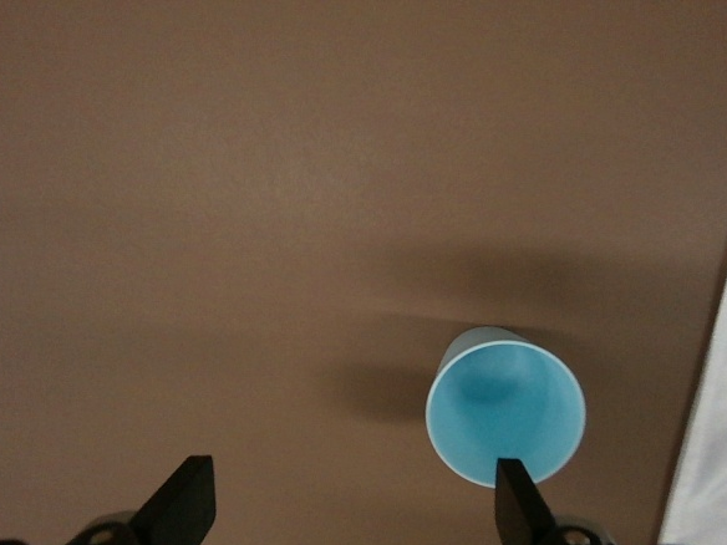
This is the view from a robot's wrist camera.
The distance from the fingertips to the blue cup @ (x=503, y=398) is 175 millimeters.
